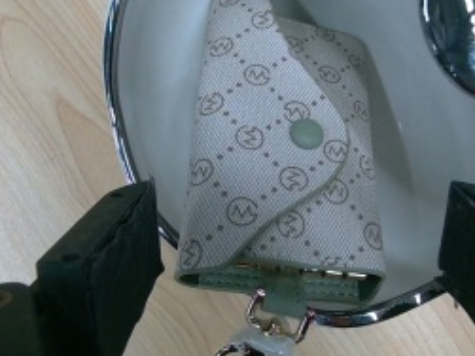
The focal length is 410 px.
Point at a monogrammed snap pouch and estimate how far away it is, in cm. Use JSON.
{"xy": [282, 224], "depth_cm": 11.9}
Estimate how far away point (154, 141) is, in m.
0.14
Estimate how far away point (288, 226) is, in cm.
12.0
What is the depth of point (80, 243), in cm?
7.0
